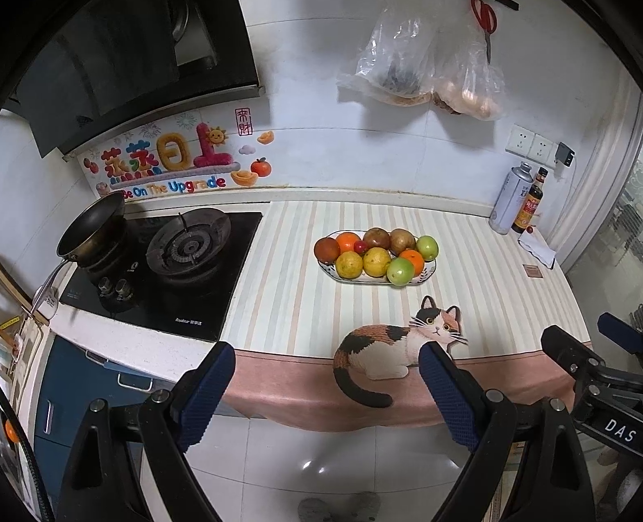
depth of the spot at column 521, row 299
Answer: It's about 0.493m away.
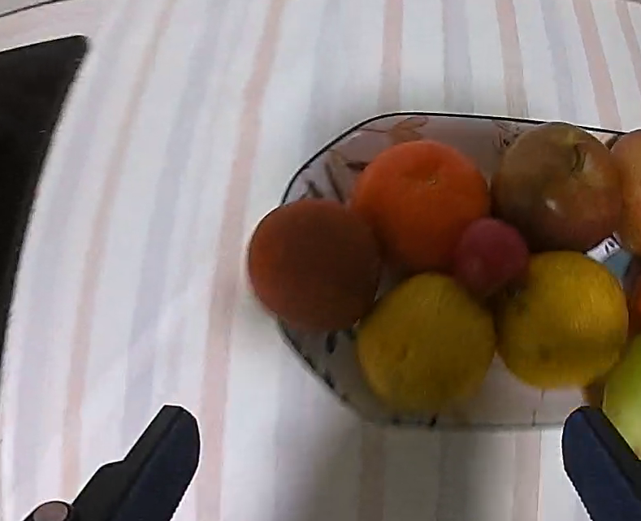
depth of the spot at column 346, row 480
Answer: It's about 0.227m away.
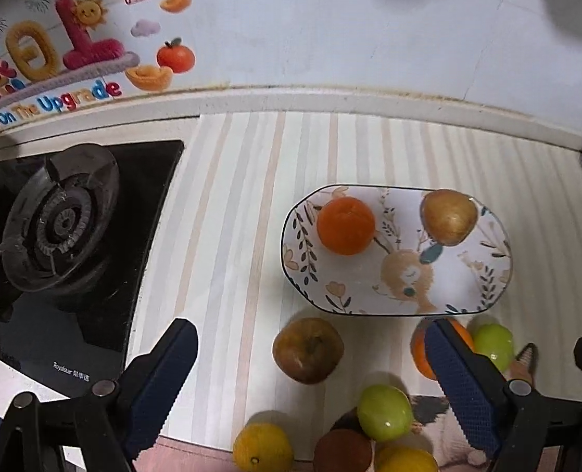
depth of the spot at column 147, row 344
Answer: It's about 0.334m away.
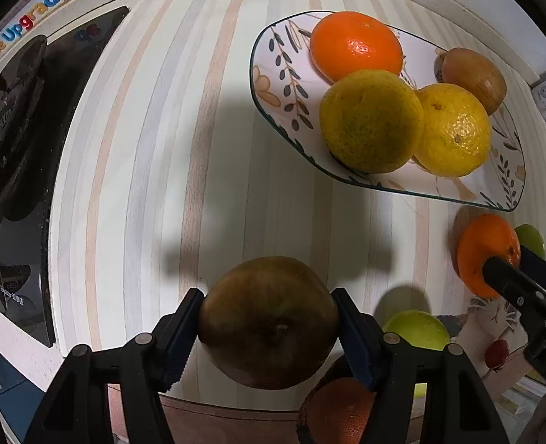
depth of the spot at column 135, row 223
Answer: It's about 0.140m away.
